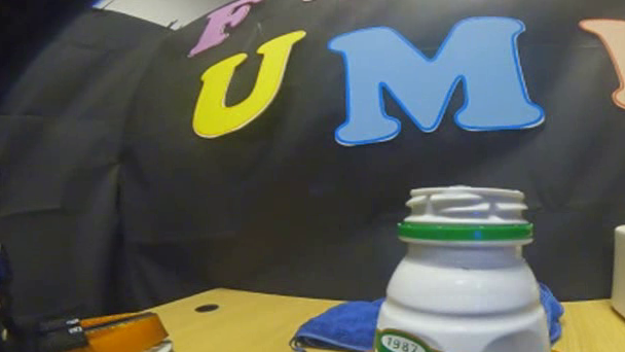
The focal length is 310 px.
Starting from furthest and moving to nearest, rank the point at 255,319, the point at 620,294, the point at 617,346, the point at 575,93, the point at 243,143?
1. the point at 243,143
2. the point at 255,319
3. the point at 575,93
4. the point at 620,294
5. the point at 617,346

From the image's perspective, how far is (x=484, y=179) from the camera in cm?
43.5

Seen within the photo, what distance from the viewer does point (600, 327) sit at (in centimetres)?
21.5

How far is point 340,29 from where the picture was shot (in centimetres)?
59.8

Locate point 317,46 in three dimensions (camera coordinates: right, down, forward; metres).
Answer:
(-0.025, -0.322, 0.621)

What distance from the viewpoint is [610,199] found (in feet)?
1.030

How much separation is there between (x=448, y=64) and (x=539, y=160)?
24.5cm

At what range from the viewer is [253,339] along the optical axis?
16.30 inches

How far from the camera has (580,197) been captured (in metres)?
0.345

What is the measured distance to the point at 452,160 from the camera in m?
0.465

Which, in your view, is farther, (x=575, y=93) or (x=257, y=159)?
(x=257, y=159)

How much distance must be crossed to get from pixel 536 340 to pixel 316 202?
0.542m

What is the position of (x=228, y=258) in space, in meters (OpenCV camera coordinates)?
(-0.227, 0.213, 0.743)

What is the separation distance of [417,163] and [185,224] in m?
0.633

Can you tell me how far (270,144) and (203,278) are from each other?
0.448 meters

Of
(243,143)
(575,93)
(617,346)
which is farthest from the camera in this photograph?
(243,143)

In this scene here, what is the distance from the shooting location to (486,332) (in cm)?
6.0

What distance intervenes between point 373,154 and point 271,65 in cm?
37.3

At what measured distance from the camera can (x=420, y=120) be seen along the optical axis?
0.496 metres

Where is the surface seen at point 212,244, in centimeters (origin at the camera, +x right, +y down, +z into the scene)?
(-28.1, 17.7, 77.5)

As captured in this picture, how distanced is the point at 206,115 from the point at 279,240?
448 mm

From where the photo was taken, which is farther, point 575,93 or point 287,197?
point 287,197

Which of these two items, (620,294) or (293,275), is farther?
(293,275)
